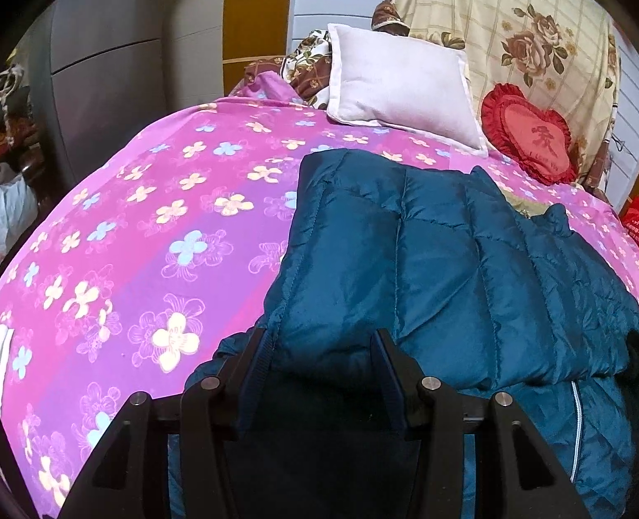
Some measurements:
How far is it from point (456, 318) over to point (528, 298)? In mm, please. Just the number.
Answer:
65
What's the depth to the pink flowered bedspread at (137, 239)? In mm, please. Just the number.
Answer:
207
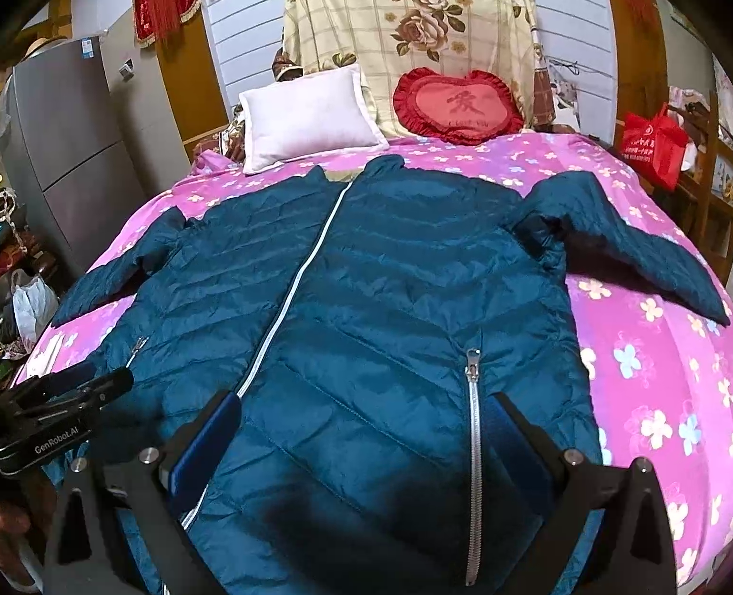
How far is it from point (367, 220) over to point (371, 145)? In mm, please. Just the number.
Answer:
509
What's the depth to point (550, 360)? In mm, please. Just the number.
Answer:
184
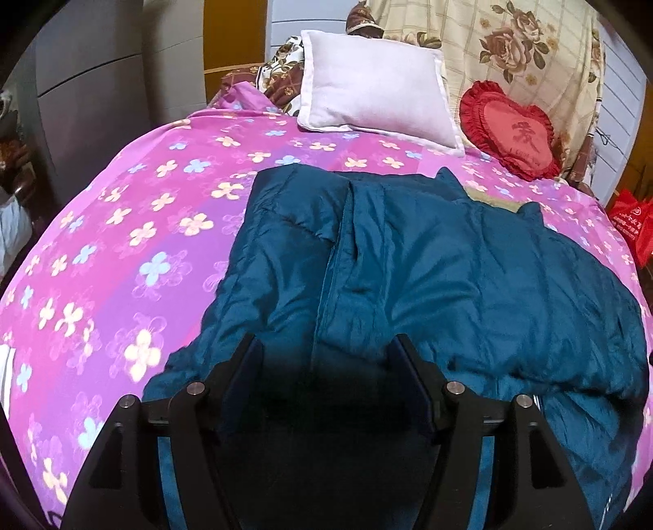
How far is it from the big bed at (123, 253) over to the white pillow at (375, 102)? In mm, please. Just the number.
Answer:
543
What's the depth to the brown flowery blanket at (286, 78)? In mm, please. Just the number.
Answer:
552
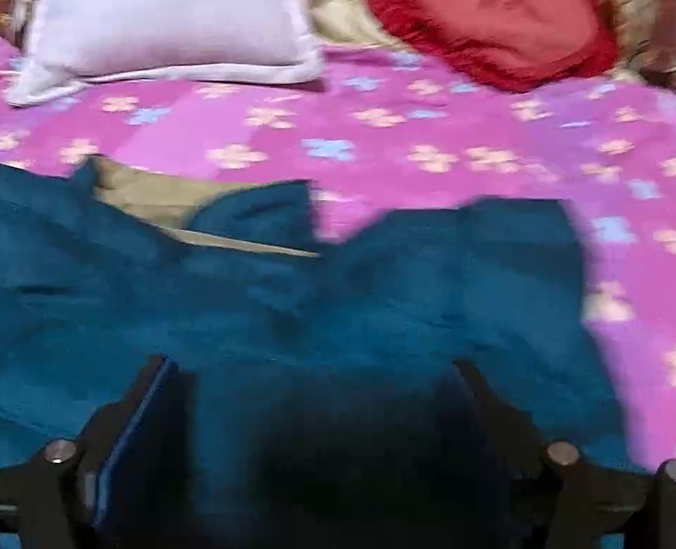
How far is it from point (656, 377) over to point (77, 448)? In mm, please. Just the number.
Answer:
309
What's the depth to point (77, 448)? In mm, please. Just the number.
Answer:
70
